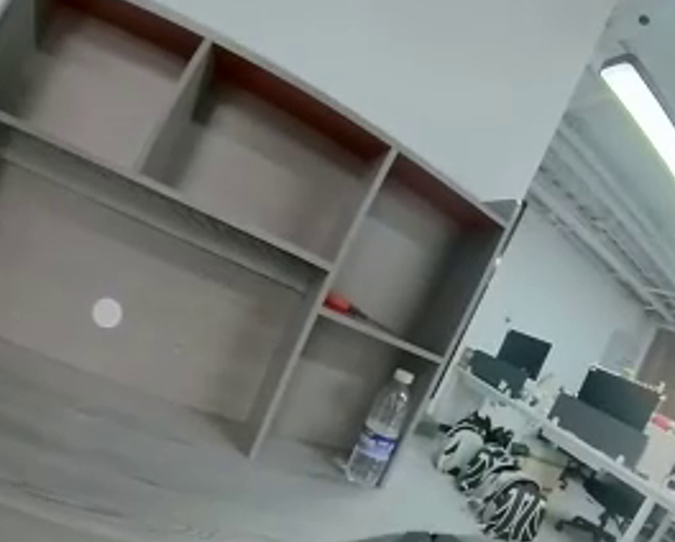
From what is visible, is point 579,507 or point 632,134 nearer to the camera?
point 632,134

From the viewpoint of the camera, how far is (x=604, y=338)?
4095 millimetres

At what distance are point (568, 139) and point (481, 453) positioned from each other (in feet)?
8.17

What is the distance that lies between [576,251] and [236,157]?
170.45 inches

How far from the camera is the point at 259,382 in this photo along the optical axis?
28.30 inches

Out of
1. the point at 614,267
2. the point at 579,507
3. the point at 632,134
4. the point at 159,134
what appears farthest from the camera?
the point at 614,267

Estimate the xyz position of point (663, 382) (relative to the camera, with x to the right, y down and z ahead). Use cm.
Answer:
(408.2, 126.4, 362.0)

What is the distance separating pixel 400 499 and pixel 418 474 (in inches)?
82.63

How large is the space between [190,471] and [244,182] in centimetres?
46.4

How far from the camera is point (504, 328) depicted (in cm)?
380.4

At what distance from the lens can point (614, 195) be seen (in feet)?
9.50

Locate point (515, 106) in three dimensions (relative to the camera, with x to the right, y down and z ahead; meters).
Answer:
(0.374, -0.384, 0.794)

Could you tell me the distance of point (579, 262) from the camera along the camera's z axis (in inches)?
154.55

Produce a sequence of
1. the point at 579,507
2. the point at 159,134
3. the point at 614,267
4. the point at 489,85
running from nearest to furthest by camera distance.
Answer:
the point at 159,134, the point at 489,85, the point at 579,507, the point at 614,267

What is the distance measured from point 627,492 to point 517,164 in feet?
8.69

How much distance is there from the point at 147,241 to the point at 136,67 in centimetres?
28.5

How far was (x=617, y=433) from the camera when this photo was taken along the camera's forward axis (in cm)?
189.4

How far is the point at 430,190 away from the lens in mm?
697

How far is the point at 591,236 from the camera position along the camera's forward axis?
141.29 inches

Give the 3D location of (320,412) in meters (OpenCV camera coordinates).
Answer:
(-0.041, 0.284, 0.754)

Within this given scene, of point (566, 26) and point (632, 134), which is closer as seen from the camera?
point (566, 26)

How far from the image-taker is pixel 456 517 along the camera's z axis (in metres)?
1.95
